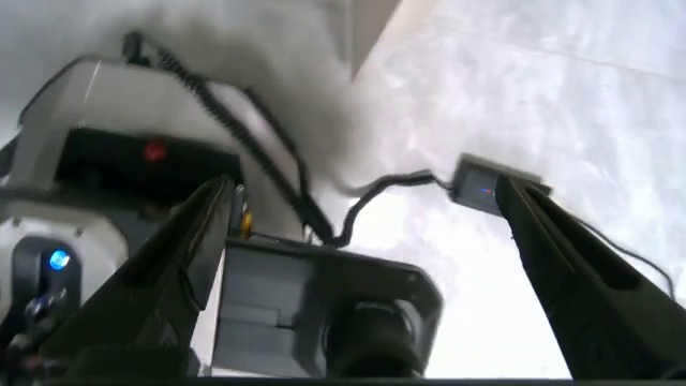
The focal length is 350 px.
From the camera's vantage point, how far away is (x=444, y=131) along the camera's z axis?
83.3 cm

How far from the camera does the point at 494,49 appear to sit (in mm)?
791

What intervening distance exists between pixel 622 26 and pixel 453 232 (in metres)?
0.595

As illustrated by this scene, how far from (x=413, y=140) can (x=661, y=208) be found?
2.184 feet

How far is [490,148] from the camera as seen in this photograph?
84.2cm

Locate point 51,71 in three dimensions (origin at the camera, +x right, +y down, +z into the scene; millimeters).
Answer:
(-640, -270, 769)

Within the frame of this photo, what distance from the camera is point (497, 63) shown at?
79.9 centimetres

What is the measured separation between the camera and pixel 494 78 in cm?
80.8

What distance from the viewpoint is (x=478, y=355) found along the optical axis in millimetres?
988

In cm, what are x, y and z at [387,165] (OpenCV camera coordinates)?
(10.8, -6.7, 84.7)

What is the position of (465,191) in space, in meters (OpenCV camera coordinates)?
(0.290, -0.005, 0.831)

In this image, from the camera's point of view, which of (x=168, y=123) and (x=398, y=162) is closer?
(x=168, y=123)

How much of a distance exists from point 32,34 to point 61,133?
42.4cm

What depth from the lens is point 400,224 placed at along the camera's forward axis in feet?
2.867

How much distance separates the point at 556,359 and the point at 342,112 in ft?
2.976

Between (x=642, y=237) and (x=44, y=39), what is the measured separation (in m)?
1.499

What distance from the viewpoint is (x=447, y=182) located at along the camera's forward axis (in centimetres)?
84.6

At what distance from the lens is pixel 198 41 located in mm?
767

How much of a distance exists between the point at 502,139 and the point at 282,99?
1.726 feet

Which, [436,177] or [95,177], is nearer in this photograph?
[95,177]

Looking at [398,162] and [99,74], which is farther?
[398,162]
